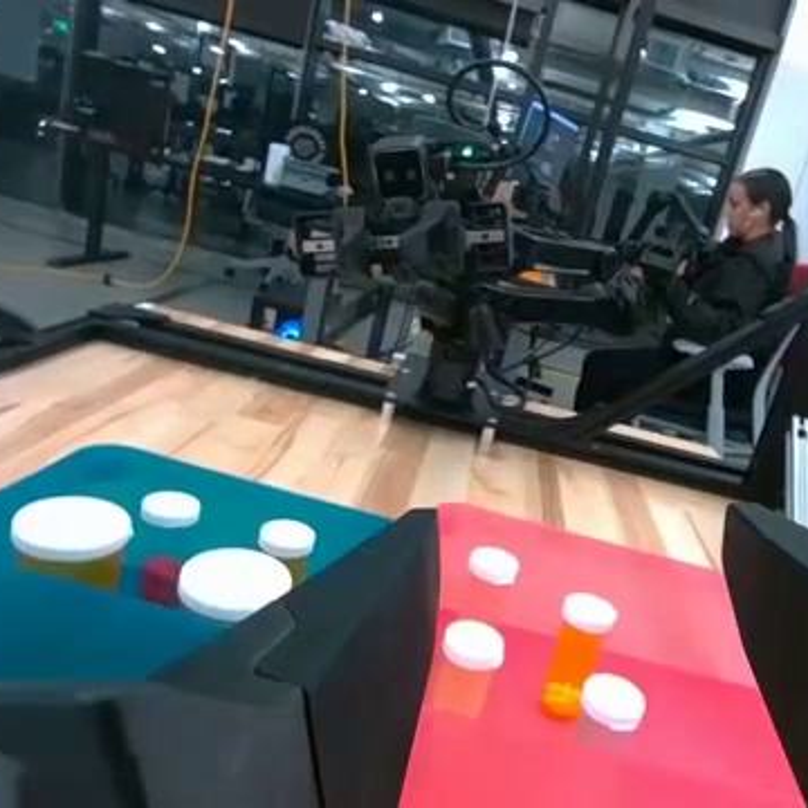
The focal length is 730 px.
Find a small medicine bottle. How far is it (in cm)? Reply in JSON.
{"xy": [586, 613], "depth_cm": 37.8}
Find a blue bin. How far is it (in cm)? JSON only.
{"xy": [34, 627], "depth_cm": 28.8}
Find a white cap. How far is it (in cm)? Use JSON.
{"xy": [68, 528], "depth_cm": 30.4}
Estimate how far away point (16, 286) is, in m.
3.29
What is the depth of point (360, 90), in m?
3.53
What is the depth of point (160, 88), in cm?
344.4
